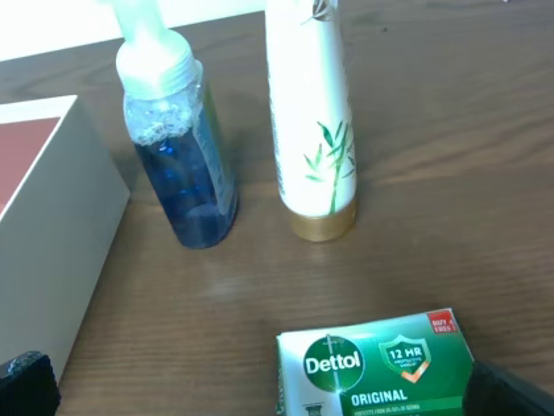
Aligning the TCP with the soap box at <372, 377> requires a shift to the right.
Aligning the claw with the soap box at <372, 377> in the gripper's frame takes 0.053 m right and 0.066 m down.
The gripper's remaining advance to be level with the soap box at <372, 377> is 0.076 m.
